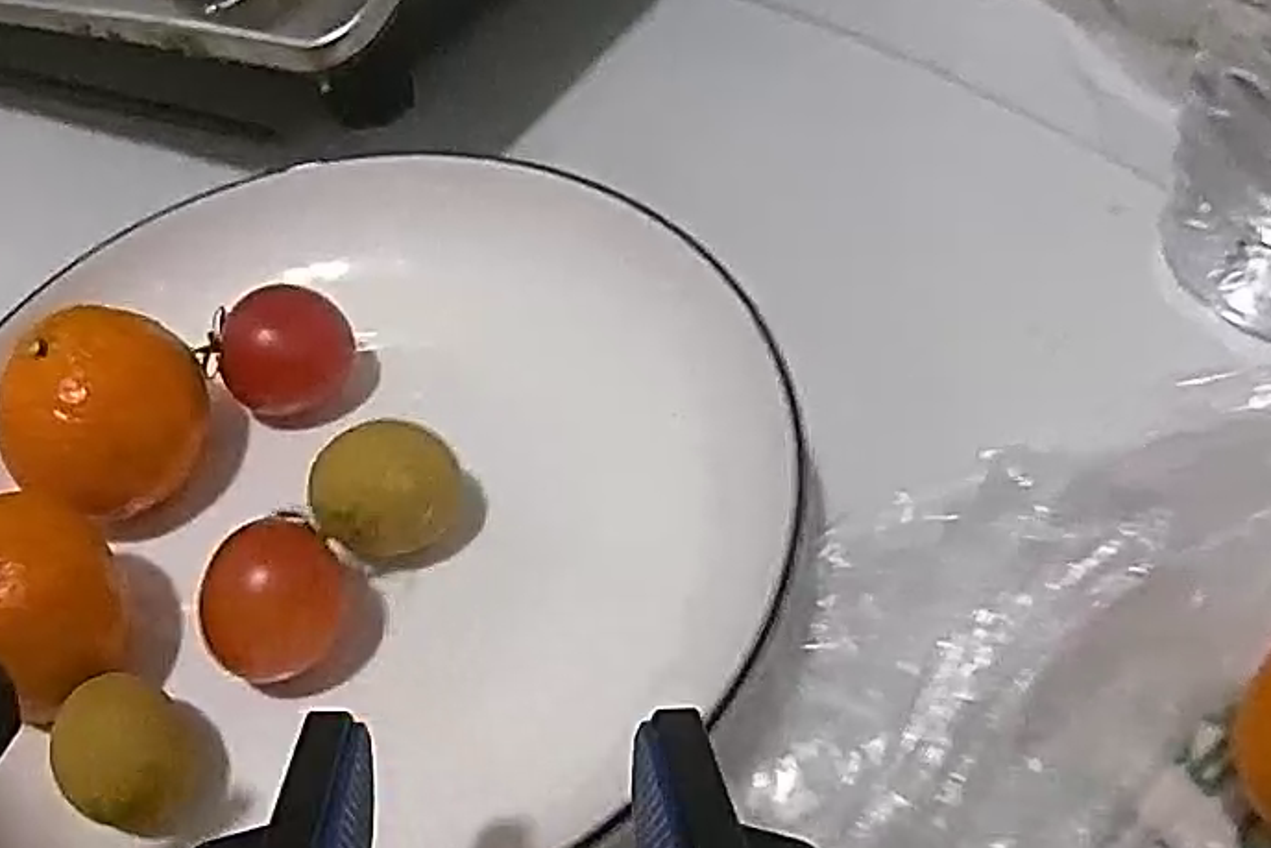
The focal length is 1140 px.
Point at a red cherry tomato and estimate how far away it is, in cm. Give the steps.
Location: (285, 340)
Opposite edges: (236, 302), (333, 399)
Size in the image = sqrt((333 - 236)^2 + (399 - 302)^2) = 137 px
Real size ≈ 2.8 cm
Depth = focal length * real size / size in the image = 1140 * 2.8 / 137 = 23.3 cm
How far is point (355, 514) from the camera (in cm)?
20.0
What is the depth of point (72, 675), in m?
0.181
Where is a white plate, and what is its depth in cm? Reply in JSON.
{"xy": [612, 398], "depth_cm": 22.1}
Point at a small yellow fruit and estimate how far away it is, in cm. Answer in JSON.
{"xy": [121, 739], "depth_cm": 17.1}
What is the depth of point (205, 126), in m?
0.336
